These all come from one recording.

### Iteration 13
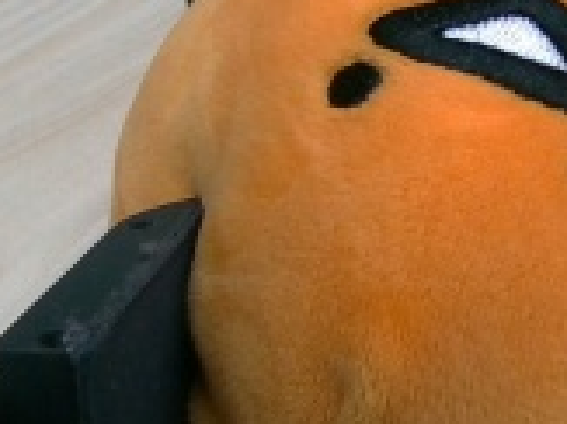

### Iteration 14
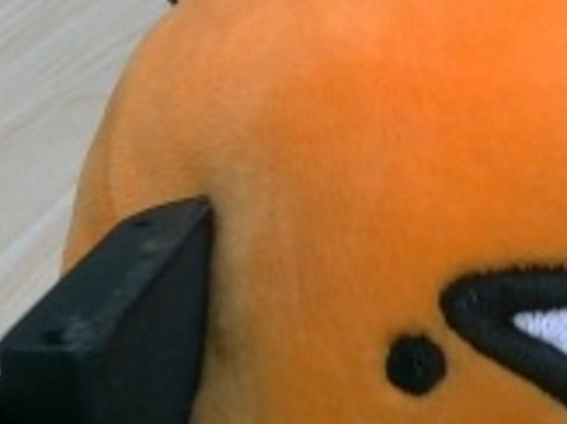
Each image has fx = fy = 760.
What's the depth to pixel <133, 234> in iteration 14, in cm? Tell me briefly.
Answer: 8.2 cm or so.
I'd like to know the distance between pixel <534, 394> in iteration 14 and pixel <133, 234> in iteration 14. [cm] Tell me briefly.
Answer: ~4.4 cm
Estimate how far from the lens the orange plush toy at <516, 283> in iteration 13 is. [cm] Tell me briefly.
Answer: Approximately 6.5 cm.
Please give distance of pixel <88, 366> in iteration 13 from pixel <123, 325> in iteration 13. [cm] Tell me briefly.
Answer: Close to 0.6 cm.
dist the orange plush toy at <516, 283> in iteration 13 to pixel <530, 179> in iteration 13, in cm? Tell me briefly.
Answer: approx 1.0 cm
